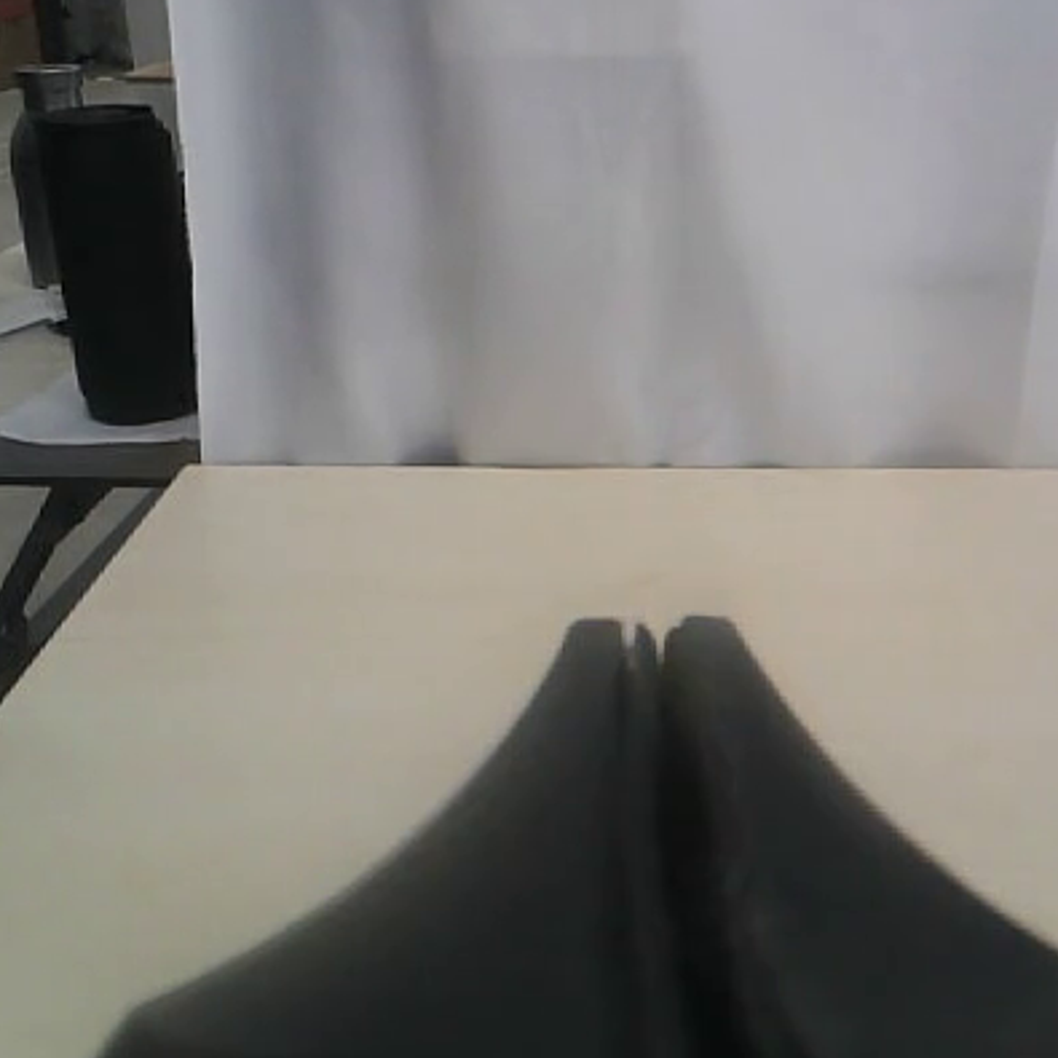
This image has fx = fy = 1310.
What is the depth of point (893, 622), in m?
0.569
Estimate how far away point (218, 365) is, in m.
0.670
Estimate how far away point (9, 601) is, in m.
0.834
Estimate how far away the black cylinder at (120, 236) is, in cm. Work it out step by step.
Real span ≈ 17.5 cm
Endpoints: (101, 107), (148, 422)
Span in the image = √((148 - 101)² + (422 - 107)²) = 318 px
Depth = focal length × real span / span in the image = 1310 × 17.5 / 318 = 72.1 cm
